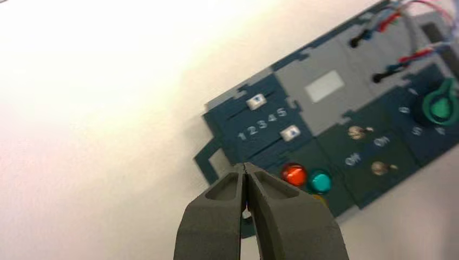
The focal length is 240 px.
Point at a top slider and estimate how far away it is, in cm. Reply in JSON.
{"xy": [255, 101], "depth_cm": 30.0}
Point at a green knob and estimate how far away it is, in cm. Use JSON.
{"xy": [439, 107], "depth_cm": 29.0}
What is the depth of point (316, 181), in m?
0.29
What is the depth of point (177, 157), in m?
0.38
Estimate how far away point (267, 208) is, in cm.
8.7
